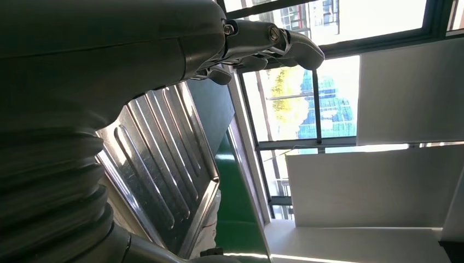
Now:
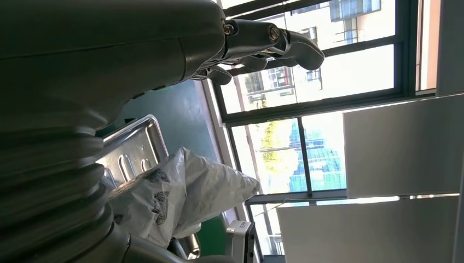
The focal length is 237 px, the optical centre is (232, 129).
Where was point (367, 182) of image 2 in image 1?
[377, 130]
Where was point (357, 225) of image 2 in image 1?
[363, 171]
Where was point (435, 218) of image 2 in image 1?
[441, 165]
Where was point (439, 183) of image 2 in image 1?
[451, 132]
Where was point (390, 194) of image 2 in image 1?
[400, 141]
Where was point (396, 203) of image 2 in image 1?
[405, 151]
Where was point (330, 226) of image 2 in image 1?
[336, 172]
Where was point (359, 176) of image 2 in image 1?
[370, 124]
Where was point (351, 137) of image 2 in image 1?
[366, 84]
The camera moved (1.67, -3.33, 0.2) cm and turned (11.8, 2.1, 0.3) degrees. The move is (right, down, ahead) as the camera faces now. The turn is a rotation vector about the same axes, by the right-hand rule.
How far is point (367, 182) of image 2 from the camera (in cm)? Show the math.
Match in image 1: (377, 130)
Lens distortion: small
With the camera's turn undone = (377, 130) rotated by (-11.8, -2.1, -0.3) degrees = (368, 178)
Parallax in y = 178 - 182 = -4 px, too small to triangulate
Estimated depth ≈ 205.4 cm
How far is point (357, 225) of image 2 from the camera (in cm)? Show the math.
Match in image 1: (363, 171)
Lens distortion: small
With the camera's turn undone = (363, 171) rotated by (-11.8, -2.1, -0.3) degrees = (360, 222)
Parallax in x = 360 - 357 = 3 px, too small to triangulate
Estimated depth ≈ 224.1 cm
